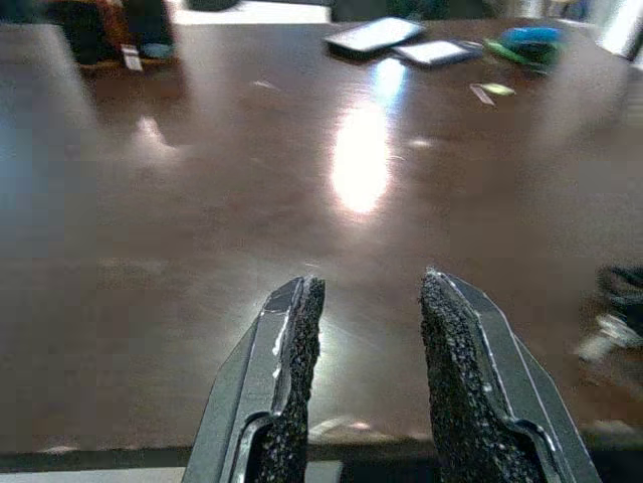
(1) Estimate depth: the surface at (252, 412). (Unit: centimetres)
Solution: 6.7 centimetres
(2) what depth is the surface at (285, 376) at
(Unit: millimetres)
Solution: 74 millimetres
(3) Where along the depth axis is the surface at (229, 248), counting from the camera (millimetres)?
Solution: 260 millimetres
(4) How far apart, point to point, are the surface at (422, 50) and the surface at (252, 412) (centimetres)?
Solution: 57.6 centimetres
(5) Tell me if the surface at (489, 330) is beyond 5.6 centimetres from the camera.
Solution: yes
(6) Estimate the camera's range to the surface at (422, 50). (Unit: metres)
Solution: 0.546 metres
